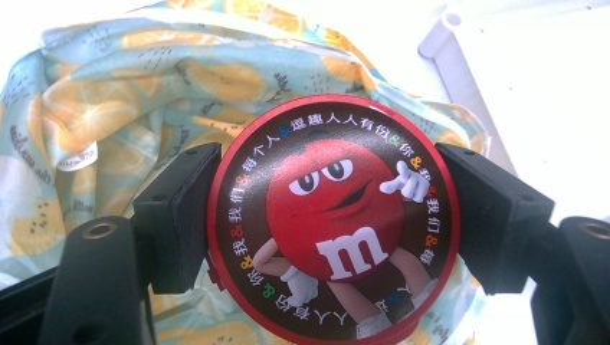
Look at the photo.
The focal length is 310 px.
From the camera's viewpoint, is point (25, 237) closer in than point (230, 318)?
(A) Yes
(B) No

A

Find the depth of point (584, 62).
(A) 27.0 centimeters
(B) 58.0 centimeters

A

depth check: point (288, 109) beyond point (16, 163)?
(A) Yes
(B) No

B

